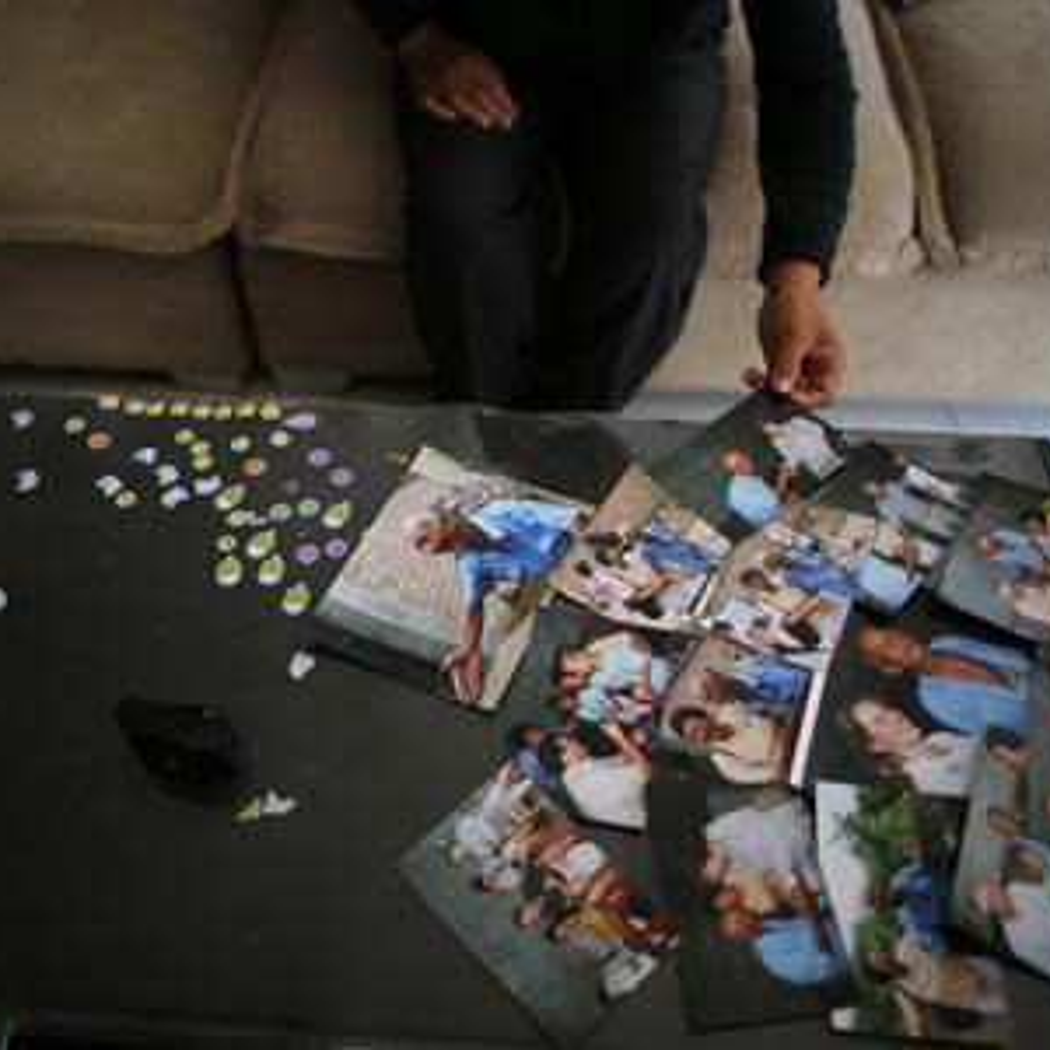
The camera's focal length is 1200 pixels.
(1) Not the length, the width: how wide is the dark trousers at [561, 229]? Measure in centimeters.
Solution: I'd say 42.1 centimeters.
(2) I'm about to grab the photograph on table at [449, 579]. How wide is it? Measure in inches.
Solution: Looks like 5.7 inches.
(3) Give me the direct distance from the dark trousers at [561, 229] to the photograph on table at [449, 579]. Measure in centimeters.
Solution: The distance is about 51.2 centimeters.
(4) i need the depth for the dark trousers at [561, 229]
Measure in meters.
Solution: It's about 1.246 meters away.
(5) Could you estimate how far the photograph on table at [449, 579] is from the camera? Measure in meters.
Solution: Estimated at 0.886 meters.
